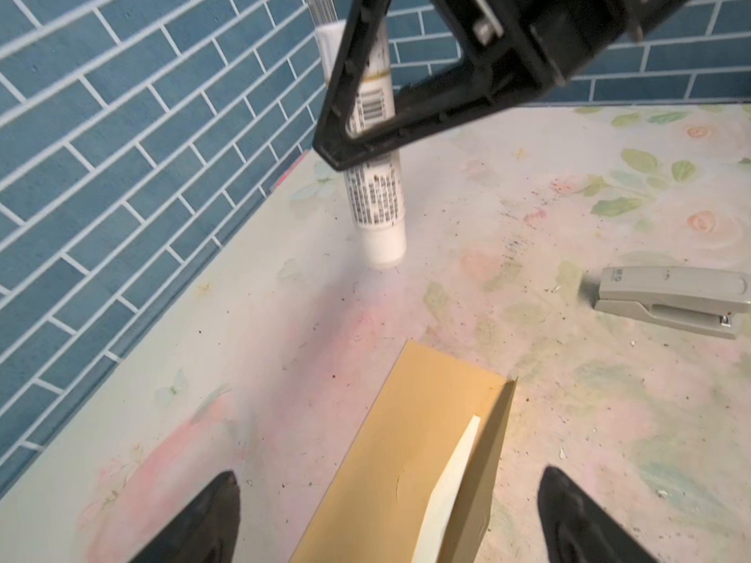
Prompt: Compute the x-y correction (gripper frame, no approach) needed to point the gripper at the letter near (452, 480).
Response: The gripper should go 5.7 centimeters to the right and 17.3 centimeters down.

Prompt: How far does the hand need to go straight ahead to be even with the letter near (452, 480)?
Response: Still 12.4 centimeters.

